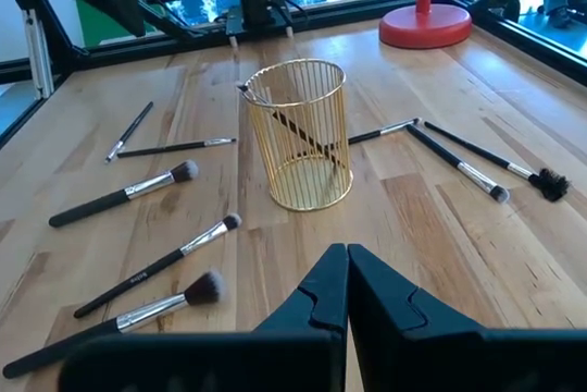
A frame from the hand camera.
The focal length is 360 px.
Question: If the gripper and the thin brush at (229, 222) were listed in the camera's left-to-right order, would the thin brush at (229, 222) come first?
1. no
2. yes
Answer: 2. yes

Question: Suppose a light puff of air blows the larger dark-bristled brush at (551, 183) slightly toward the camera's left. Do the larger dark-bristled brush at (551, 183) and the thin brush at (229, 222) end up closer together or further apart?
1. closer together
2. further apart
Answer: 1. closer together

